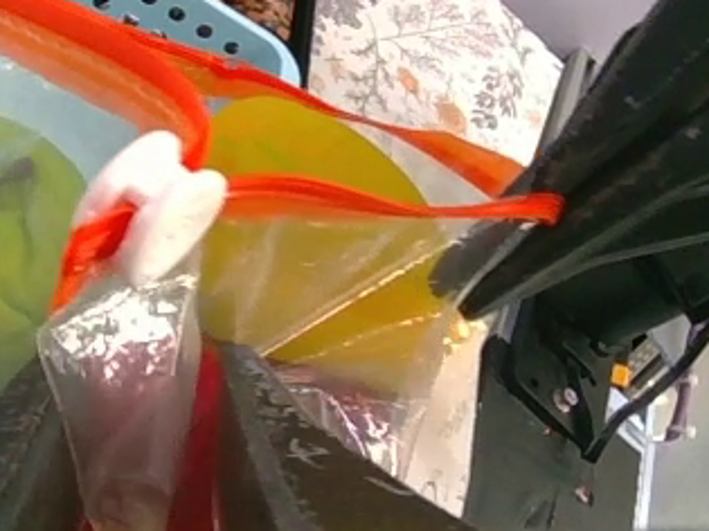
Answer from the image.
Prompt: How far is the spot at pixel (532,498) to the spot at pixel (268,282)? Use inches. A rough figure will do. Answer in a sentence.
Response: The vector from the spot at pixel (532,498) to the spot at pixel (268,282) has a length of 16 inches.

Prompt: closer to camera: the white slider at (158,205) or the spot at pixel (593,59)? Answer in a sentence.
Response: Looking at the white slider at (158,205) and the spot at pixel (593,59), what sits nearer the lens is the white slider at (158,205).

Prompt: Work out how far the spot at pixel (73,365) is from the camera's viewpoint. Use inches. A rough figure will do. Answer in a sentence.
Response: From the lens, the spot at pixel (73,365) is about 5 inches away.

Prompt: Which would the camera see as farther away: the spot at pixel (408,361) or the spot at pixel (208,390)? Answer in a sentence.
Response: Seen from the camera, of the spot at pixel (408,361) and the spot at pixel (208,390) the further one is the spot at pixel (408,361).

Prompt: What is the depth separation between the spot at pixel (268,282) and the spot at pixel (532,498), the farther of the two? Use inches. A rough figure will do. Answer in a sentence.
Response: The extra depth of the spot at pixel (532,498) over the spot at pixel (268,282) is 15 inches.

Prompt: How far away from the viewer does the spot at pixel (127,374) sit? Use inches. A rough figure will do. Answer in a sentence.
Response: The spot at pixel (127,374) appears at a camera distance of 5 inches.

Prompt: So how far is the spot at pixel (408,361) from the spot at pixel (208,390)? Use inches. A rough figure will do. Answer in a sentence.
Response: The segment joining the spot at pixel (408,361) and the spot at pixel (208,390) has a length of 2 inches.

